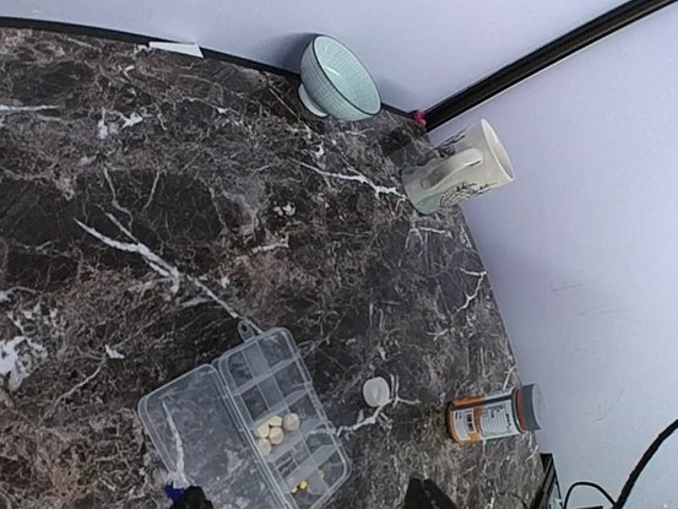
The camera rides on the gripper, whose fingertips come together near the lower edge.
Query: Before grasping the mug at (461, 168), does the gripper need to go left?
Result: No
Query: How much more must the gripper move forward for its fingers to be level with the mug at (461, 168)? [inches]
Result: Roughly 16 in
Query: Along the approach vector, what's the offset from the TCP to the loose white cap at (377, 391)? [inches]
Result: Roughly 9 in
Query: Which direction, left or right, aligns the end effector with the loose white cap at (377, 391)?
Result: Right
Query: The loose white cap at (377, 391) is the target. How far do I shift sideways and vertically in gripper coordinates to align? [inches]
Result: 3 in to the right, then 6 in down
